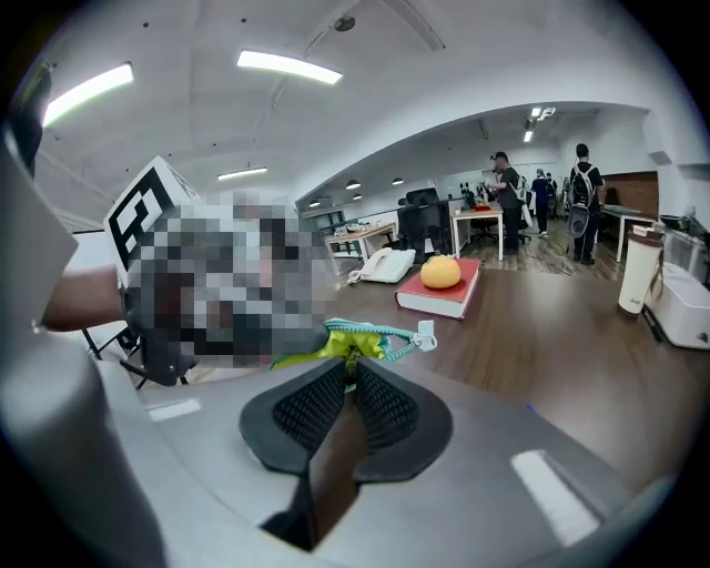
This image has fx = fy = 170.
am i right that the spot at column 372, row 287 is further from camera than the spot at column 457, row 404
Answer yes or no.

yes

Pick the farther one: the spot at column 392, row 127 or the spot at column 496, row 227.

the spot at column 496, row 227

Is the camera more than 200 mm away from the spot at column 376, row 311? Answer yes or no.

yes

